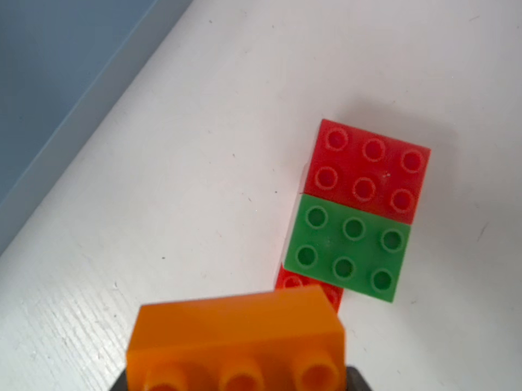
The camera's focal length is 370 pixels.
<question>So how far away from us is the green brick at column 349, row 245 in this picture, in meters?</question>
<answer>I'd estimate 0.159 meters.</answer>
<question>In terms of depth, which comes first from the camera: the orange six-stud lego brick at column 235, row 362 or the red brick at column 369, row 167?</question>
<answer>That's the orange six-stud lego brick.</answer>
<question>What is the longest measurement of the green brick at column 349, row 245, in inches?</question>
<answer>My estimate is 1.9 inches.</answer>
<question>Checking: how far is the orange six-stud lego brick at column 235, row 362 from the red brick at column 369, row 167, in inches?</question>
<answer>Estimated: 4.5 inches.</answer>
